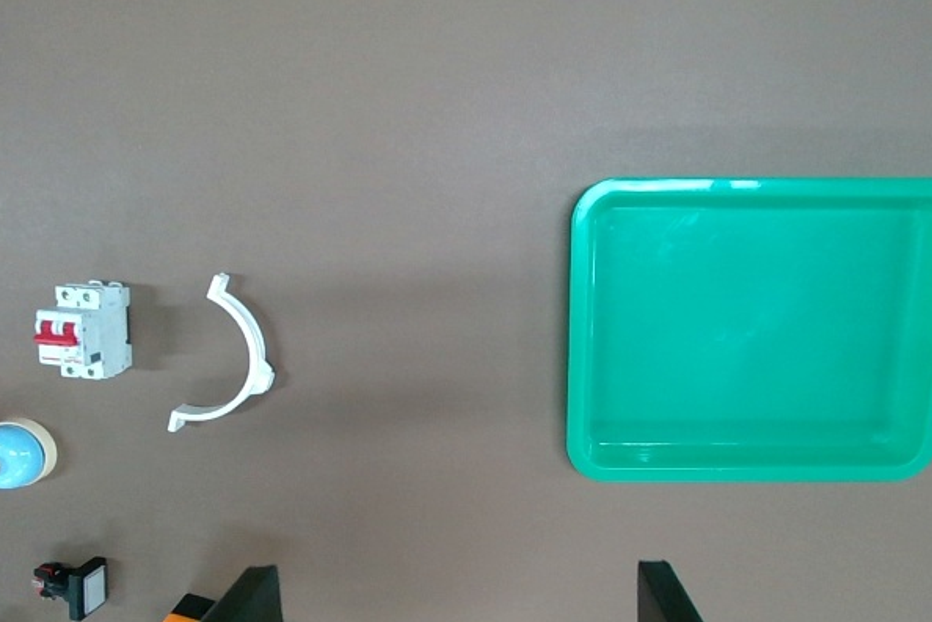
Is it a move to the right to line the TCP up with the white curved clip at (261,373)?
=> No.
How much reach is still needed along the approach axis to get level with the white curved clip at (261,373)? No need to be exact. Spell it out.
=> Thirty-eight centimetres.
